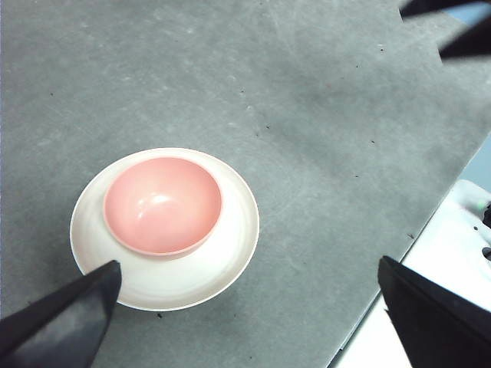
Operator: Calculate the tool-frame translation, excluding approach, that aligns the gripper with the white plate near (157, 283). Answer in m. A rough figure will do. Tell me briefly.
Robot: Go 0.10m left and 0.15m down.
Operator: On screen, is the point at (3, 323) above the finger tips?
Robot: No.
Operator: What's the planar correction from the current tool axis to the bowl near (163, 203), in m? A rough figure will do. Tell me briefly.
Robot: Go 0.11m left and 0.10m down.
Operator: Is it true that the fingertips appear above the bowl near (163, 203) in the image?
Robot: No.
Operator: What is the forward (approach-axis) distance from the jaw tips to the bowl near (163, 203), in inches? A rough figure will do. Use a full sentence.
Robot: Projected onto the approach axis, the distance from the fingertips to the bowl near (163, 203) comes to 11in.
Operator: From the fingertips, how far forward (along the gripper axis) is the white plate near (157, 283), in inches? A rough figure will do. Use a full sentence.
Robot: For the fingertips to be even with the white plate near (157, 283), the arm must advance 8in.
